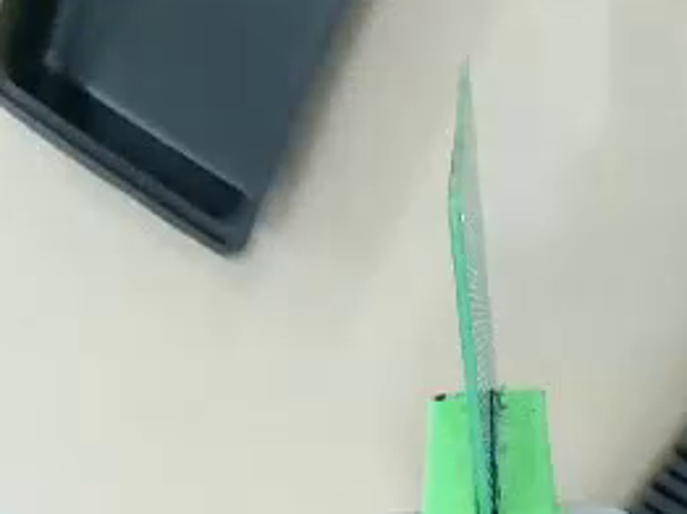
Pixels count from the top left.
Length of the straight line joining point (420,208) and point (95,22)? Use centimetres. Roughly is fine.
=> 15
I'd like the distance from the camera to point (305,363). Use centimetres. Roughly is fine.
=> 37
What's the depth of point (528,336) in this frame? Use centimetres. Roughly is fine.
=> 32
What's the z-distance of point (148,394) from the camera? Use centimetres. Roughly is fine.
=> 41
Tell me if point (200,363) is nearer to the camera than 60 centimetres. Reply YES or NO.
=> YES
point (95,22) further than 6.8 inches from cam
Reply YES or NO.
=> YES
